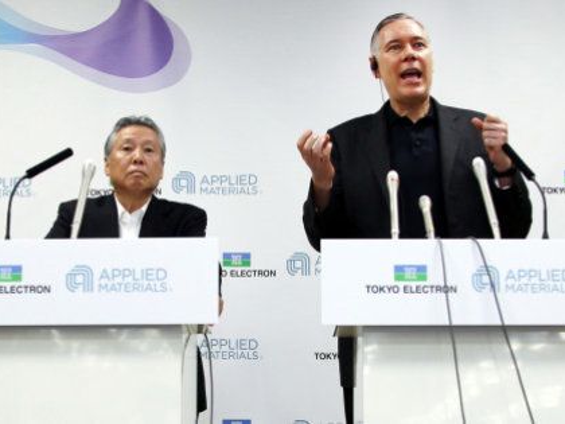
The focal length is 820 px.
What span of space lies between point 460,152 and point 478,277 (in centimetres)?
94

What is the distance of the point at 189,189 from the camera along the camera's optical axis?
13.0 feet

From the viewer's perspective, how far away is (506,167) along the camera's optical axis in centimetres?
249

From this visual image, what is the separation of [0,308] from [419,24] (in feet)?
5.77

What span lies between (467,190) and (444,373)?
938 mm

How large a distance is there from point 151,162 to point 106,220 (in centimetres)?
28

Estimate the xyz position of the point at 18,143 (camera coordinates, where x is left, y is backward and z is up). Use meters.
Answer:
(1.30, -4.04, 0.34)

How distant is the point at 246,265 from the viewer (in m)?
3.88

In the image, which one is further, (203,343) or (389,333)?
(203,343)

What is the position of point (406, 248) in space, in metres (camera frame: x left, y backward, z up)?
(-0.30, -1.96, -0.09)

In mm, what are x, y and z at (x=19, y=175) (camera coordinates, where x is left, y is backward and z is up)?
(1287, -4022, 178)

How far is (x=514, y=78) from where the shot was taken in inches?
157

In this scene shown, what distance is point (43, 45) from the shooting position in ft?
13.5

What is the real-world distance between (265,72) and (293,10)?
13.8 inches

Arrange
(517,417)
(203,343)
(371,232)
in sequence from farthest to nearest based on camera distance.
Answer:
(203,343), (371,232), (517,417)

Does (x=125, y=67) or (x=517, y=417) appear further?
(x=125, y=67)

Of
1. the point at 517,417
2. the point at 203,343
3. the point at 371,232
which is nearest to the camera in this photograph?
the point at 517,417

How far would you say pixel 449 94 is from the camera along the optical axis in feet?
13.0

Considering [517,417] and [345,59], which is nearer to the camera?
[517,417]

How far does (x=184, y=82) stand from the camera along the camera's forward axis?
4.05 m

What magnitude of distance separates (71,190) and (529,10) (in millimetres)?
2402

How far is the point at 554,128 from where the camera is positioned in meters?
3.93

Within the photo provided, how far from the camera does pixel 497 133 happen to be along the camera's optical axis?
2.33 meters
